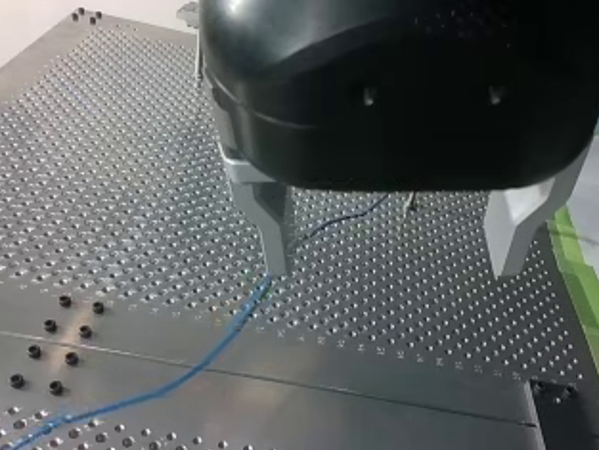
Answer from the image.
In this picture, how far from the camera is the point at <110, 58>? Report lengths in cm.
94.9 cm

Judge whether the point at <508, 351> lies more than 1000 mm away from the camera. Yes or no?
No

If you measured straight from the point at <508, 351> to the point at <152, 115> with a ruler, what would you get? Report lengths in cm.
56.3 cm

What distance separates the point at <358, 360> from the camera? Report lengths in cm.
54.8 cm

